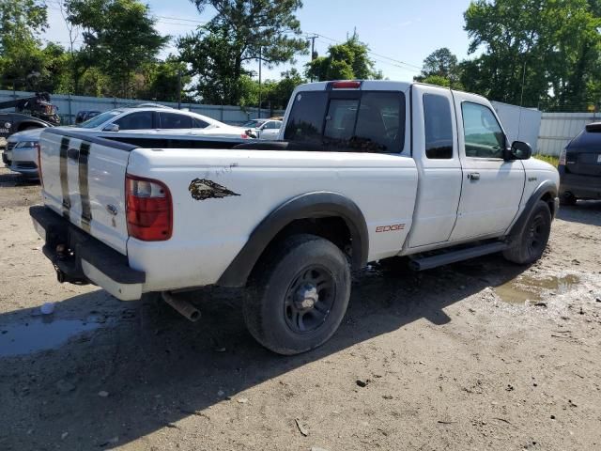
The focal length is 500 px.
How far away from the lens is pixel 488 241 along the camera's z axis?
18.6 feet

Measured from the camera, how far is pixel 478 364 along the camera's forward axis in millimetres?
3664

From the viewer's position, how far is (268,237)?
3152mm

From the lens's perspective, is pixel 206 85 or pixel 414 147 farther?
pixel 206 85

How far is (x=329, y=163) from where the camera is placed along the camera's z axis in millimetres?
3457

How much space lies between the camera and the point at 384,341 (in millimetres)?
3961

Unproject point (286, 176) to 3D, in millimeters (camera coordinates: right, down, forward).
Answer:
(-88, -320, 3209)

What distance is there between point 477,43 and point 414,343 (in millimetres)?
53362

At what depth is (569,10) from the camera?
4619cm

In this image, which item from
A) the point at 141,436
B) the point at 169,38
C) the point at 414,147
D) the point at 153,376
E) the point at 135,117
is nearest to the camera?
the point at 141,436

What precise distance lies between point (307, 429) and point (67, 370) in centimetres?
168

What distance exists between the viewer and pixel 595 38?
4641 centimetres

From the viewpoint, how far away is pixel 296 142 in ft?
16.3

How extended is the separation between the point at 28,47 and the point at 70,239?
39.5 meters

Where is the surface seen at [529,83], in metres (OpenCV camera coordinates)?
(21.99, -13.68, 47.62)

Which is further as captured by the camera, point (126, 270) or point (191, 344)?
point (191, 344)

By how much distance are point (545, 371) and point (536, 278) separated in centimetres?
234

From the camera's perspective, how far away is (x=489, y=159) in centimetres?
492

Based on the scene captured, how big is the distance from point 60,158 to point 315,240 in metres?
1.93

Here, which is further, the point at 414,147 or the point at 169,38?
the point at 169,38

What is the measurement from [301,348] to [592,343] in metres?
2.46

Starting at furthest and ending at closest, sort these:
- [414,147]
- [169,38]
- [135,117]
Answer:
[169,38] > [135,117] > [414,147]

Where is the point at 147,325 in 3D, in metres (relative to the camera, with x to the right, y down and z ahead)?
(-1.24, 0.81, 4.03)
